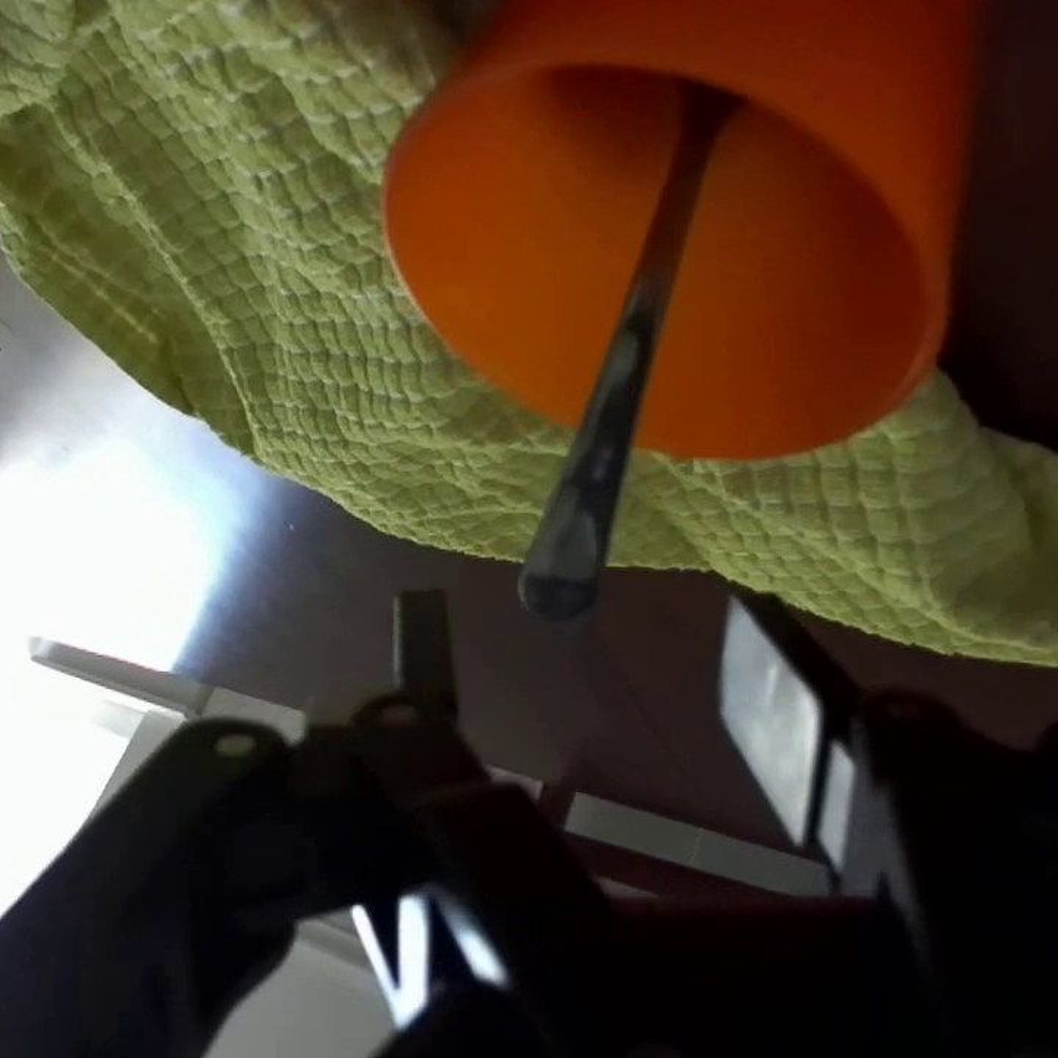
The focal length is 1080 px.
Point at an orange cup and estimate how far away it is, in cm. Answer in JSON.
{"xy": [535, 149], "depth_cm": 18.6}
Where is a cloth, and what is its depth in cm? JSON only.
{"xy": [162, 130], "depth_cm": 28.9}
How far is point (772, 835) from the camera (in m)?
0.650
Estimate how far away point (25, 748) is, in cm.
183.3
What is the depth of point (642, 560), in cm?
36.7
